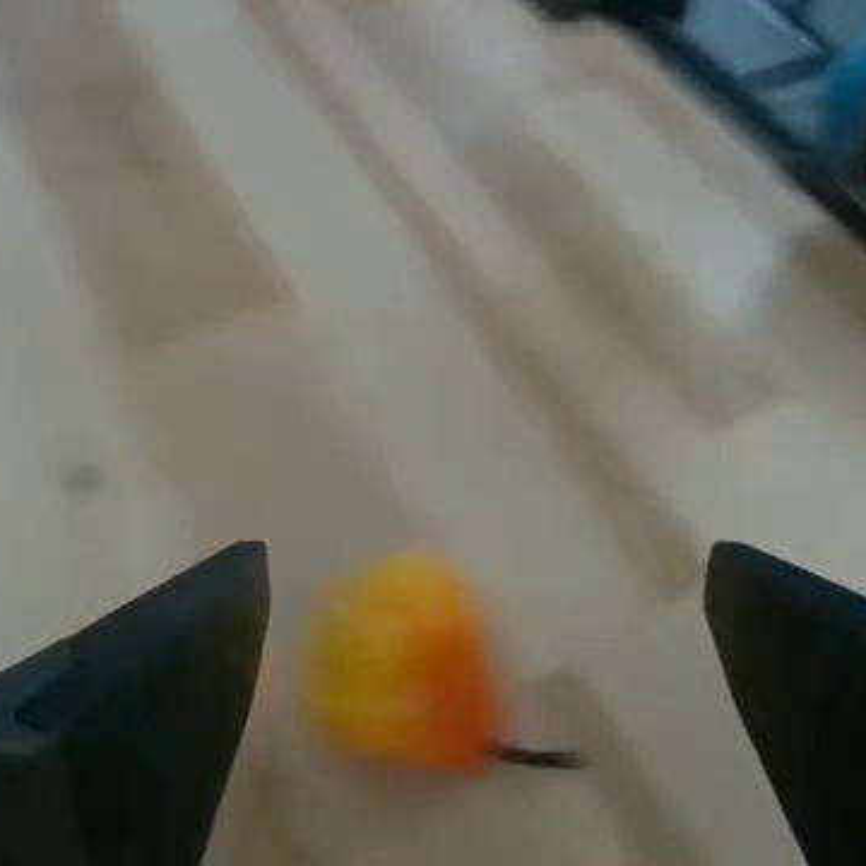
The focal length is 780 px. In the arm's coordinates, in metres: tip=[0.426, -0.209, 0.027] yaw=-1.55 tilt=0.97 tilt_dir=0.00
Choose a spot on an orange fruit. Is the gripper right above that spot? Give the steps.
Orange fruit: at (395, 662)
Spot straight below the gripper: (483, 660)
Offset right in the picture ≈ -0.015 m
Offset up in the picture ≈ -0.010 m
Picture right, in the arm's axes = (cos(yaw), sin(yaw)) = (cos(-1.55), sin(-1.55)) = (0.021, -1.000)
Picture up, in the arm's axes = (-sin(yaw), cos(yaw)) = (1.000, 0.021)
Move = offset right × picture right + offset up × picture up = -0.015 × (0.021, -1.000) + (-0.010) × (1.000, 0.021) = (-0.010, 0.015) m
New position = tip + move = (0.426, -0.209) + (-0.010, 0.015) = (0.416, -0.194) m
Distance to move = √((-0.010)² + 0.015²) = 0.018 m
Lined up (within 0.02 m)? 0.018 < 0.02, so yes
